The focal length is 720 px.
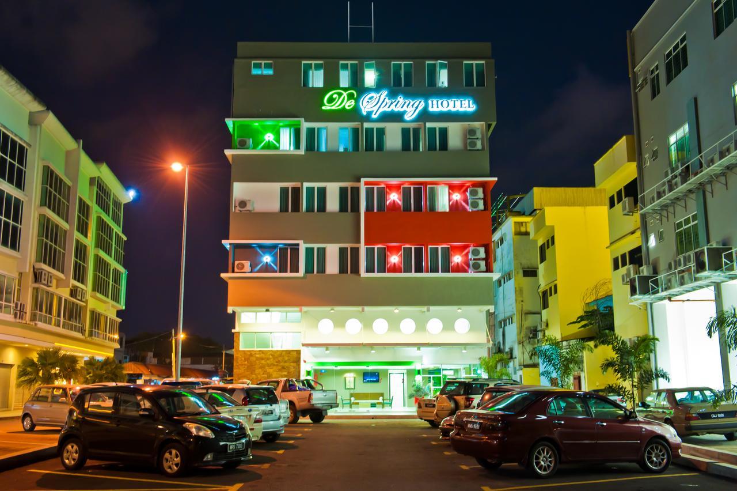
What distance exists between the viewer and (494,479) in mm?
13938

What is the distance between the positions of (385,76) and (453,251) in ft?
39.5

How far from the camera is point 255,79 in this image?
45625 mm

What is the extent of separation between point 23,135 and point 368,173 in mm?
20467

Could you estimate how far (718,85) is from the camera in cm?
2925

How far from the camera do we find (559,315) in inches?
2159

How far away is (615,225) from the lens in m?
45.2

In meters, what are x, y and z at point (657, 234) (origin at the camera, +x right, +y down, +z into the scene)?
(14.33, -0.56, 35.72)

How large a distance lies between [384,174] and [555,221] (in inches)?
688

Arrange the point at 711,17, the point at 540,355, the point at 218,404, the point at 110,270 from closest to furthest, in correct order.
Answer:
1. the point at 218,404
2. the point at 711,17
3. the point at 540,355
4. the point at 110,270

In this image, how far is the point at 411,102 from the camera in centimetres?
4491

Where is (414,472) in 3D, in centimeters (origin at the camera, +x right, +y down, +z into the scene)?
(96, 470, 1488)

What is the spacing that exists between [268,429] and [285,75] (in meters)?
29.7

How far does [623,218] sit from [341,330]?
1852cm

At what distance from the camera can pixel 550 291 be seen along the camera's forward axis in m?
58.3

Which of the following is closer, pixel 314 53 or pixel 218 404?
pixel 218 404

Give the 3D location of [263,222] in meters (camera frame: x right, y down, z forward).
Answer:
(-6.30, -1.37, 43.38)

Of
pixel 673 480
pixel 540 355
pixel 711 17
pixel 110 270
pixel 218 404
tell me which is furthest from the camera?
pixel 110 270

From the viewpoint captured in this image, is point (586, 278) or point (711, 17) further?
point (586, 278)

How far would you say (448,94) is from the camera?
149ft

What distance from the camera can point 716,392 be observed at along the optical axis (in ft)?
73.0

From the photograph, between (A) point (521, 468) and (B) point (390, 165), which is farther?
(B) point (390, 165)

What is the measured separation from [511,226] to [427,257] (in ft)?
89.7
